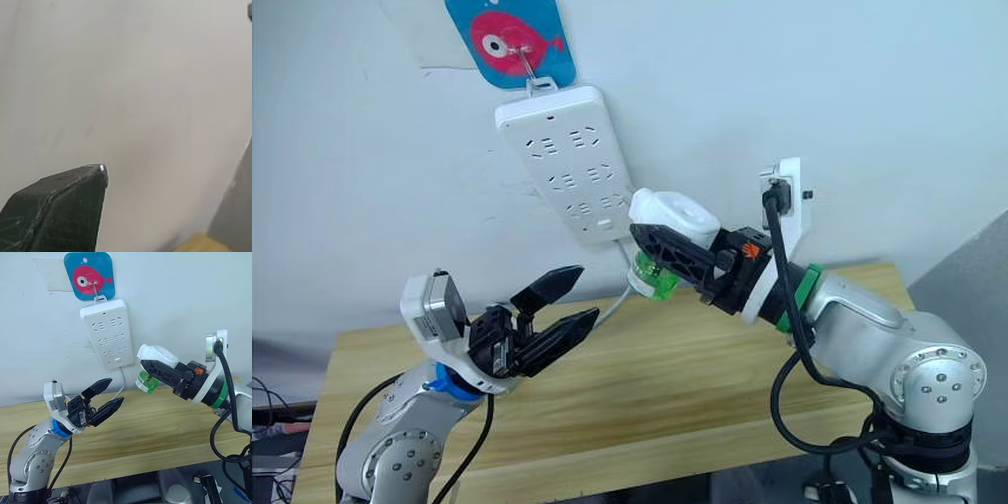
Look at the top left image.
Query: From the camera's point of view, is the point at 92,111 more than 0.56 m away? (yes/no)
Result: no
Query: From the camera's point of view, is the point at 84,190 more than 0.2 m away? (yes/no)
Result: no
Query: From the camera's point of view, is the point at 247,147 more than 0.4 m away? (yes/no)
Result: yes
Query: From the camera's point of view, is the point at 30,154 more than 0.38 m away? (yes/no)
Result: no
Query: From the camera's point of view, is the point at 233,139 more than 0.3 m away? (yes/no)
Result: yes
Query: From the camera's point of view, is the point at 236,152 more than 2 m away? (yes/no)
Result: no
